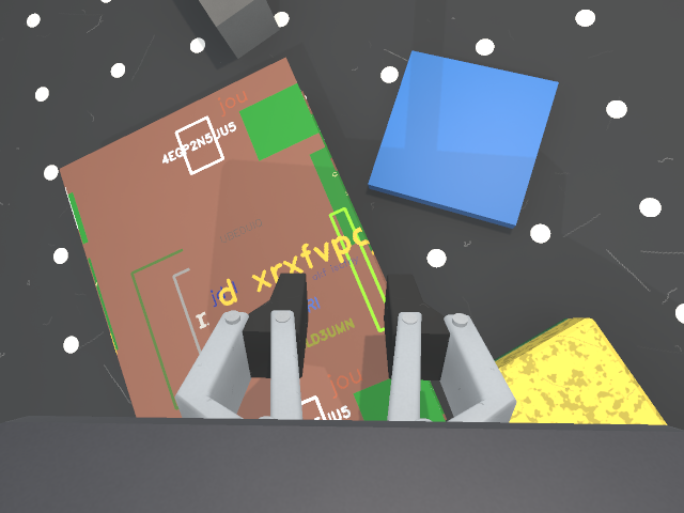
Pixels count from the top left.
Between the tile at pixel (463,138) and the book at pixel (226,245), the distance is 13.0cm.
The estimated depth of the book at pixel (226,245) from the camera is 22.0cm.
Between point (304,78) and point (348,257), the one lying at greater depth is point (304,78).
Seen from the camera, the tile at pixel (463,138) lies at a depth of 23.7cm.
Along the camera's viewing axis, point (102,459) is 8.8cm out.
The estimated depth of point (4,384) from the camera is 26.8cm.
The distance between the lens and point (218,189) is 22.5cm.
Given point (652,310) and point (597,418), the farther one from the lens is point (652,310).
